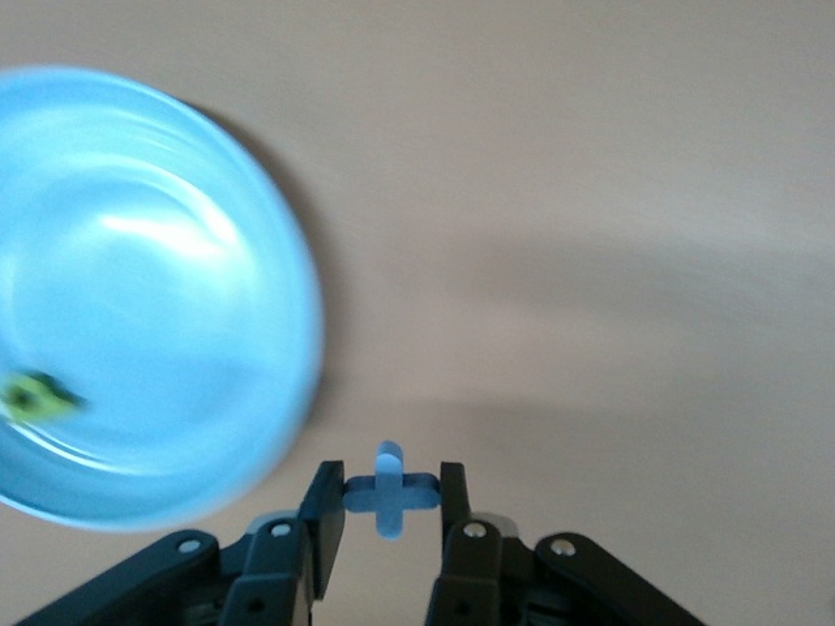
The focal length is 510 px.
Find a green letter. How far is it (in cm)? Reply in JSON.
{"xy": [33, 395], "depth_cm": 24.1}
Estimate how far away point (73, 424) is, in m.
0.246
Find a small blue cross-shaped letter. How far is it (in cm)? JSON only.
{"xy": [389, 472], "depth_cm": 14.9}
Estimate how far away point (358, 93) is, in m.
0.222
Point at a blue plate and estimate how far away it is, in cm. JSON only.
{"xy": [145, 286], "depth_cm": 23.6}
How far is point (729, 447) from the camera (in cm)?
24.5
